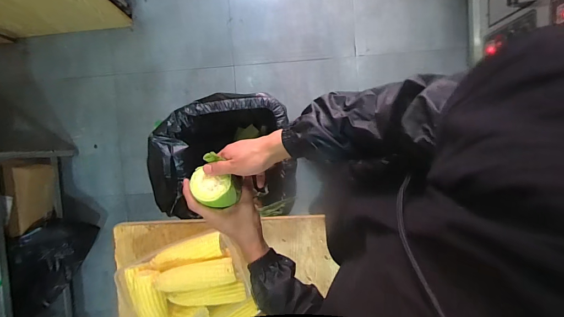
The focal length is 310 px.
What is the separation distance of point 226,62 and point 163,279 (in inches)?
46.23

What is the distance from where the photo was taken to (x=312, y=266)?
2.688 ft

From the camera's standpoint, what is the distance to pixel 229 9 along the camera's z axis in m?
1.583

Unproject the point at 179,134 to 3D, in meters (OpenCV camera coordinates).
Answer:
(-0.346, -0.082, 1.061)

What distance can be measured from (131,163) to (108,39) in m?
0.664

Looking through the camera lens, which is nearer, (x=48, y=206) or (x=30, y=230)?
(x=30, y=230)

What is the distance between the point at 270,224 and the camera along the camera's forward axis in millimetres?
817

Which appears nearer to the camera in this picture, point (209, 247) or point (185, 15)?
point (209, 247)

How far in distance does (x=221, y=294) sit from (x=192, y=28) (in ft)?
4.440

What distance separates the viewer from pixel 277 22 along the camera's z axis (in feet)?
5.249

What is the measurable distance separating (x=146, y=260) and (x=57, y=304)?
42.46 inches

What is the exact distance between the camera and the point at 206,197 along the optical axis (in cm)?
50.0

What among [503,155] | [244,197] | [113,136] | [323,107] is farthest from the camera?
[113,136]

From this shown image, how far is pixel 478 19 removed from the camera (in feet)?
4.384

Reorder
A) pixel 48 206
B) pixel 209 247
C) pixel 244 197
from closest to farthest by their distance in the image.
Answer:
pixel 244 197, pixel 209 247, pixel 48 206

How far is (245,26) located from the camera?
158.5 cm

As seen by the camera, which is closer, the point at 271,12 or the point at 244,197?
the point at 244,197

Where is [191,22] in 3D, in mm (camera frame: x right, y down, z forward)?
(-462, -692, 1604)

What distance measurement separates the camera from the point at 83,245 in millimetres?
1496

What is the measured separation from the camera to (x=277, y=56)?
1599 mm

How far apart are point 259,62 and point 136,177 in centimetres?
89.4

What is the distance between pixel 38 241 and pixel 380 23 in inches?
71.57

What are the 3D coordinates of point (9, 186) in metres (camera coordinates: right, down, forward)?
(-1.120, 0.116, 1.298)
